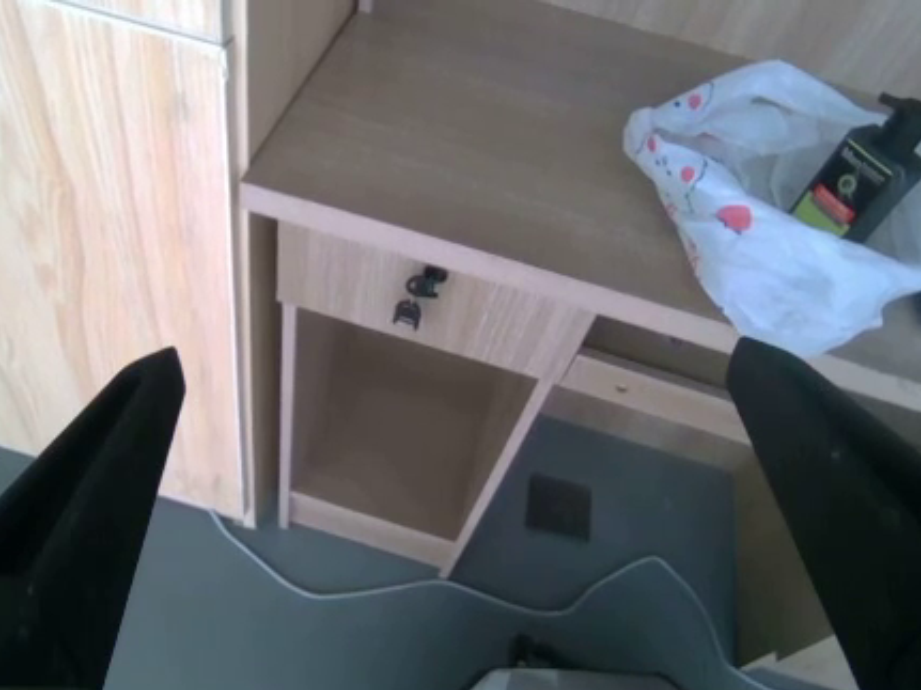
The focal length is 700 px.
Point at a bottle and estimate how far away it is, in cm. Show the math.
Pixel: (872, 169)
Edge pixels: (840, 144), (904, 191)
Span in pixels = √((904 − 840)² + (191 − 144)²) = 79 px
Real span ≈ 6.4 cm
Distance from the camera = focal length × real span / span in pixels = 700 × 6.4 / 79 = 56.7 cm
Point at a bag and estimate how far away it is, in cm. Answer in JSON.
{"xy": [810, 302], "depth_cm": 52.4}
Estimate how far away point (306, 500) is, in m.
1.04
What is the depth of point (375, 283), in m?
0.64
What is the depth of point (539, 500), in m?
1.21
